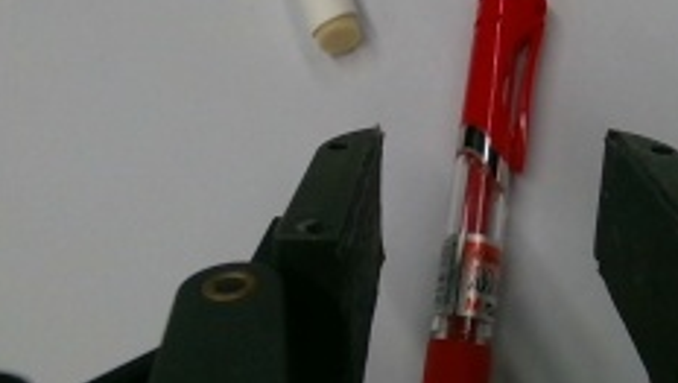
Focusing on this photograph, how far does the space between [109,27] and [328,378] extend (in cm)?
13.7

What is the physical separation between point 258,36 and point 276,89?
18 millimetres

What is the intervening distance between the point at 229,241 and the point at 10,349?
5.1 centimetres

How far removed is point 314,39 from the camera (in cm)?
16.0

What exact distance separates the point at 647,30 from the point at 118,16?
13.8 centimetres

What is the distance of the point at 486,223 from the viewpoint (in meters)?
0.122

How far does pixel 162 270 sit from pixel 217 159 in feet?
0.090

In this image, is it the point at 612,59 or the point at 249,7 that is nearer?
the point at 612,59

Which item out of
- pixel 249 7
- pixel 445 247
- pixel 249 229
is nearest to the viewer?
pixel 445 247

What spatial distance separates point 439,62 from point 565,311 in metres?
0.064

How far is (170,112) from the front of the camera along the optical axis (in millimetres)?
163

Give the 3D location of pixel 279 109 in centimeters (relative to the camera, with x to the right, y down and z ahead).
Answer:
(-1.4, -2.0, 15.5)

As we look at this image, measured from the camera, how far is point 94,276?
0.495ft

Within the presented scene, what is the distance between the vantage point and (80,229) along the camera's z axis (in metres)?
0.156

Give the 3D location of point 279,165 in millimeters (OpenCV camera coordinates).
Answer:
(-13, -6, 149)

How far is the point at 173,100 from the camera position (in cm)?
16.4

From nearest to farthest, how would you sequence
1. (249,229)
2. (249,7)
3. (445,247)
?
(445,247) → (249,229) → (249,7)

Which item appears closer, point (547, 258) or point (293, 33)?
point (547, 258)

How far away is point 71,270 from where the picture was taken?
153mm

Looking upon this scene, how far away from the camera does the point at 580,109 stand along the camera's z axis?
134 mm

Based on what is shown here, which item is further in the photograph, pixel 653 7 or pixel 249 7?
pixel 249 7

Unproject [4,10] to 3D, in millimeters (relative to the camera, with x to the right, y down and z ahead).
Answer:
(-95, -52, 191)

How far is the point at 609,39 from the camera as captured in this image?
0.138 metres
